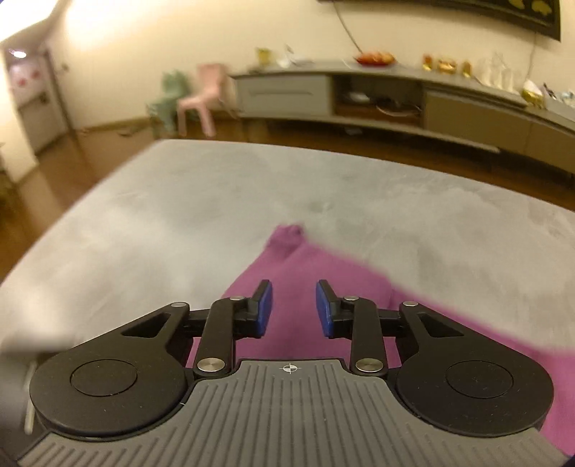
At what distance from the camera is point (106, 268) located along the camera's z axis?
0.34 m

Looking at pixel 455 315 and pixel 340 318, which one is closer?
pixel 340 318

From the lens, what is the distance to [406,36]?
1154mm

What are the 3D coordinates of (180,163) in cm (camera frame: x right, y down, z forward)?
(-25.7, -16.1, 55.1)

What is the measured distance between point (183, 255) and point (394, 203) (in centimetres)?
31.8

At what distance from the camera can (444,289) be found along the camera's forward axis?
0.883 feet

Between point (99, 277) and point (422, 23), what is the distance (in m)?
1.79

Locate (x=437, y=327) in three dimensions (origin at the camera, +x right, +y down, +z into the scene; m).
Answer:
(0.049, 0.031, 0.079)

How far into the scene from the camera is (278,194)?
431mm

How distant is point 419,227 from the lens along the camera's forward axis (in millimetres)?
345

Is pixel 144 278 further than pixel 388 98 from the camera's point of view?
No

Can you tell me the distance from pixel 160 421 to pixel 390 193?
42.0cm

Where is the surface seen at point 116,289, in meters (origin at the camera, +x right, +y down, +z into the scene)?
(-0.251, 0.076, 0.314)

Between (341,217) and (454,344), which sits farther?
(341,217)

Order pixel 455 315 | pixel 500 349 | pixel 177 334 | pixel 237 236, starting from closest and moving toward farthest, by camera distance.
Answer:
pixel 500 349 → pixel 177 334 → pixel 455 315 → pixel 237 236

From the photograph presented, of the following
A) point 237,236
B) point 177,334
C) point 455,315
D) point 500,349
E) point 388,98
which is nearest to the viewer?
point 500,349

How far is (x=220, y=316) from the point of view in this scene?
0.281ft

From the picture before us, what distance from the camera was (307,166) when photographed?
0.49 metres

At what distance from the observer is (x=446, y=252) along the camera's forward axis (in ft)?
1.00

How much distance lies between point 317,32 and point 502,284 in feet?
5.93

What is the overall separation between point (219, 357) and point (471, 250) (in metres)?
0.35

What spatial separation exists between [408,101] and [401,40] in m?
0.40

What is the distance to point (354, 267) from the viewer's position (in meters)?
0.29
